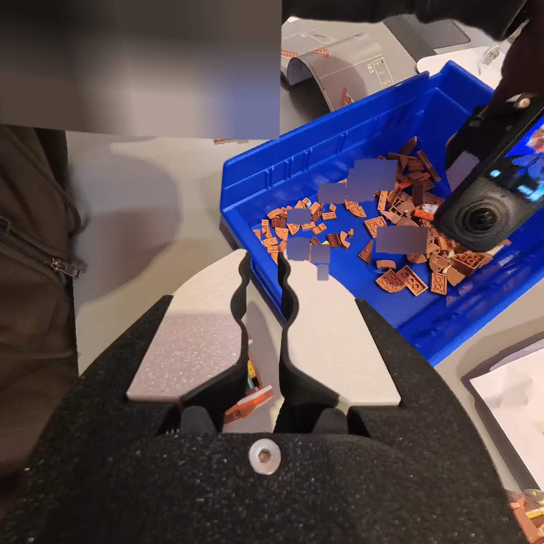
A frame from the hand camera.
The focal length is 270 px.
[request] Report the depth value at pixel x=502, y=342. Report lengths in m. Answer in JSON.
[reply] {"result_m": 0.284}
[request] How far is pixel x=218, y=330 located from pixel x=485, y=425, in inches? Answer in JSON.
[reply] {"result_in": 11.9}
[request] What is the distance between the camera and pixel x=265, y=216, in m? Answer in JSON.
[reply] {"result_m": 0.312}
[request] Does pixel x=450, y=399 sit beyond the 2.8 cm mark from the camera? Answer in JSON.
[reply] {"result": true}
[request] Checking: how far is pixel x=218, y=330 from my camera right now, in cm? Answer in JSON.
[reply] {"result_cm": 8.1}
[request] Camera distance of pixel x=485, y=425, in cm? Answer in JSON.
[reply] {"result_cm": 25.5}
